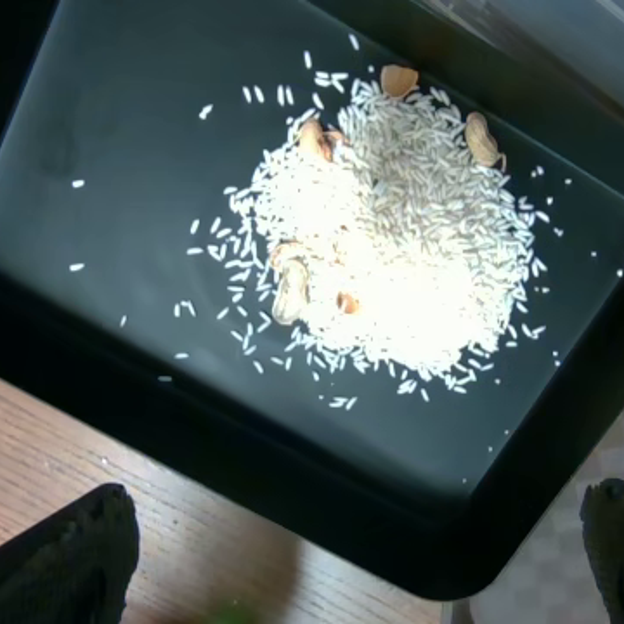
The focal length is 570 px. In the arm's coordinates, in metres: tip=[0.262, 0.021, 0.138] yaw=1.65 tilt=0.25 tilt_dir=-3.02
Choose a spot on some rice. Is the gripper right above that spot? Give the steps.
Rice: at (396, 226)
Going straight down, the gripper lands at: (357, 324)
Gap right in the image: about 0.015 m
Gap up in the image: about 0.041 m
Image right, in the arm's axes = (cos(yaw), sin(yaw)) = (cos(1.65), sin(1.65)) = (-0.079, 0.997)
Image up, in the arm's axes = (-sin(yaw), cos(yaw)) = (-0.997, -0.079)
Move = gap right * image right + gap up * image up = 0.015 * (-0.079, 0.997) + 0.041 * (-0.997, -0.079) = (-0.042, 0.012) m
New position = tip + move = (0.262, 0.021) + (-0.042, 0.012) = (0.220, 0.033) m
Distance to move = sqrt((-0.042)^2 + 0.012^2) = 0.044 m
Lined up (within 0.02 m)? 0.044 >= 0.02, so no
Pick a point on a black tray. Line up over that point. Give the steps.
Black tray: at (58, 139)
Going straight down, the gripper lands at: (357, 324)
Gap right in the image: about -0.122 m
Gap up in the image: about 0.074 m
Image right, in the arm's axes = (cos(yaw), sin(yaw)) = (cos(1.65), sin(1.65)) = (-0.079, 0.997)
Image up, in the arm's axes = (-sin(yaw), cos(yaw)) = (-0.997, -0.079)
Move = gap right * image right + gap up * image up = -0.122 * (-0.079, 0.997) + 0.074 * (-0.997, -0.079) = (-0.064, -0.127) m
New position = tip + move = (0.262, 0.021) + (-0.064, -0.127) = (0.198, -0.106) m
Distance to move = sqrt((-0.064)^2 + (-0.127)^2) = 0.142 m
Lined up before moving (within 0.02 m)? 0.142 >= 0.02, so no
